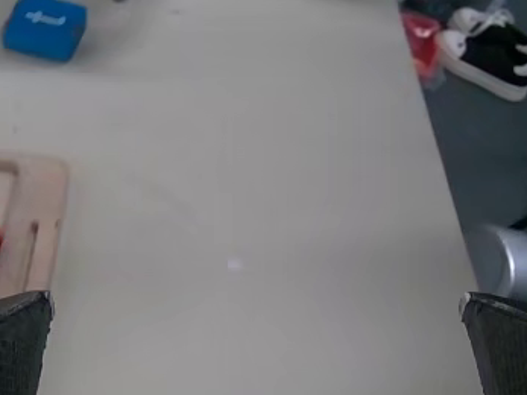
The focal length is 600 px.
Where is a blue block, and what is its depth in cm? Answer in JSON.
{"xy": [46, 28], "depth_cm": 25.5}
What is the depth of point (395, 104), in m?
0.283
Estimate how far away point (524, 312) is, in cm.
8.4
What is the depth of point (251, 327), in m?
0.202
